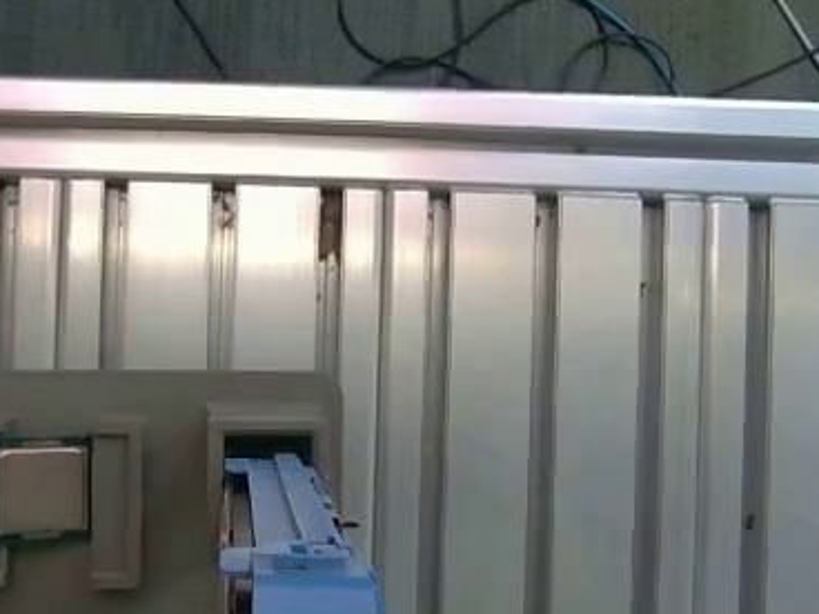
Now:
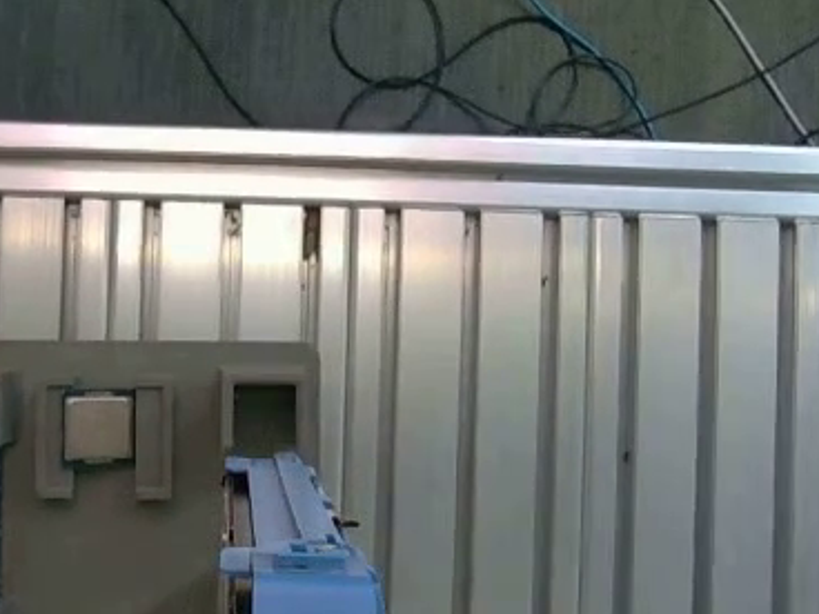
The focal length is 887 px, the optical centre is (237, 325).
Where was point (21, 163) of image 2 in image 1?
out of view
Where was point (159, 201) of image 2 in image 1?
[125, 181]
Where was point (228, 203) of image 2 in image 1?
[218, 184]
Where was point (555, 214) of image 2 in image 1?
[657, 199]
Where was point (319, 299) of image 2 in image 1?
[341, 314]
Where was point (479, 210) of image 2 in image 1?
[556, 193]
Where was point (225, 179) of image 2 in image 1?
[215, 151]
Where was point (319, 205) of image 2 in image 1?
[341, 187]
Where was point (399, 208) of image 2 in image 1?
[448, 190]
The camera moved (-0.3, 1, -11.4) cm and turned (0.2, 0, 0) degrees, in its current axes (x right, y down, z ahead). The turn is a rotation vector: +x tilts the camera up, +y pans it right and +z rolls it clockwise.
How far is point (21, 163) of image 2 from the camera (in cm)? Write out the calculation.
In image 1: out of view, so can't triangulate
Estimated depth ≈ 44.4 cm
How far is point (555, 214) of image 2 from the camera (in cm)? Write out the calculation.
In image 1: (657, 199)
Lens distortion: small
With the camera's turn undone = (657, 199) rotated by (-0.2, 0, 0) degrees = (657, 202)
Disparity in x = 657 − 555 = 102 px
Pixels from centre = 657 − 237 = 420 px
Depth = (focal length × move right − pixels from centre × move ahead) / disparity = (887 × (-0.3) − 420 × (-11.4)) / 102 = (-266.1 − (-4788)) / 102 = 4521.9 / 102 = 44.3 cm
